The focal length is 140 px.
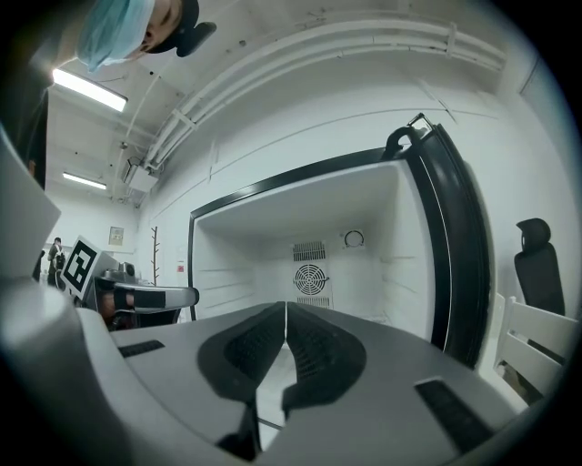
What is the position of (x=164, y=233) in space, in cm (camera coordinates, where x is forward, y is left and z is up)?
(184.6, 206.0, 0.1)

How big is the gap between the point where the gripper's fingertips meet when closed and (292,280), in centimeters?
27.5

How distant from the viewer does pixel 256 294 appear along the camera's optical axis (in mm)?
400

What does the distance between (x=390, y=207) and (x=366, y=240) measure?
149mm

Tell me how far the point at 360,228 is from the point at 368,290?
0.15m

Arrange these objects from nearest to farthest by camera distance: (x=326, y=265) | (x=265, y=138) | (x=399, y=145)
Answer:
(x=399, y=145) < (x=326, y=265) < (x=265, y=138)

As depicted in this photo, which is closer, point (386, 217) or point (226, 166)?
point (386, 217)

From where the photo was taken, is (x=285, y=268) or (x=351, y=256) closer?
(x=351, y=256)

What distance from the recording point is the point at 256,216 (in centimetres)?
25.2

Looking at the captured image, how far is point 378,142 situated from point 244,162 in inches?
45.84

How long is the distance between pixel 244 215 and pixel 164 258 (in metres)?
2.42

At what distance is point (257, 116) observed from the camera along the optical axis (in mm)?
1314

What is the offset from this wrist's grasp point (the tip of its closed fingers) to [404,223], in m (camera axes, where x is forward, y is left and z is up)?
(0.031, -0.150, 0.065)

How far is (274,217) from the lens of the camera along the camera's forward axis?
0.857 ft

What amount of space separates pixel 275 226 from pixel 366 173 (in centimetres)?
21.9

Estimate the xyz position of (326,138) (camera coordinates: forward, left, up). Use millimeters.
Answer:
(906, -305, 725)

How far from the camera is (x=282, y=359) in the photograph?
1.049ft

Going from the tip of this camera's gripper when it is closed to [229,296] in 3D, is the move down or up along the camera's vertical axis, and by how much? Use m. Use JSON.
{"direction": "down", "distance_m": 0.103}

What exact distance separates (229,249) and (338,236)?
0.917 feet

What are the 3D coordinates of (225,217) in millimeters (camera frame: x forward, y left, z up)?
(246, 117, 31)

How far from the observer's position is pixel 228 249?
0.33 meters

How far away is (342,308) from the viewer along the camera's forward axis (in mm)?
302

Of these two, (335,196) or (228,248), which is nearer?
(335,196)

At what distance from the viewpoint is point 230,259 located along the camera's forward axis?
1.094ft

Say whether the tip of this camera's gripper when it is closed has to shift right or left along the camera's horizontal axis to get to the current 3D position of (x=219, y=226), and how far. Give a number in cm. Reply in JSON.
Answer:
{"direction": "left", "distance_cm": 13.9}

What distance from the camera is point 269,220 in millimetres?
277

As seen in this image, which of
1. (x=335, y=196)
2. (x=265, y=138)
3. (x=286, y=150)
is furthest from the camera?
(x=265, y=138)
